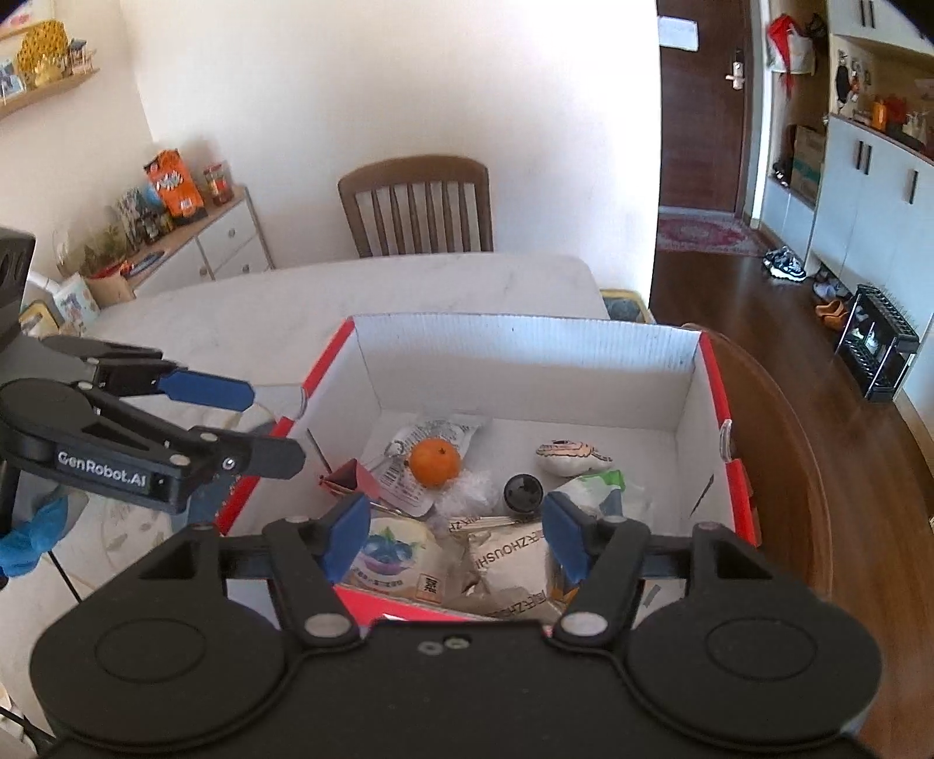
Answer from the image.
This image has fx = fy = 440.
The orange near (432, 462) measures 3.7 centimetres across.
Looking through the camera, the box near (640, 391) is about 32.6 centimetres away.
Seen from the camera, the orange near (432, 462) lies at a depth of 30.6 centimetres.
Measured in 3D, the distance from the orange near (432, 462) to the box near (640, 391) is 17.2 centimetres.
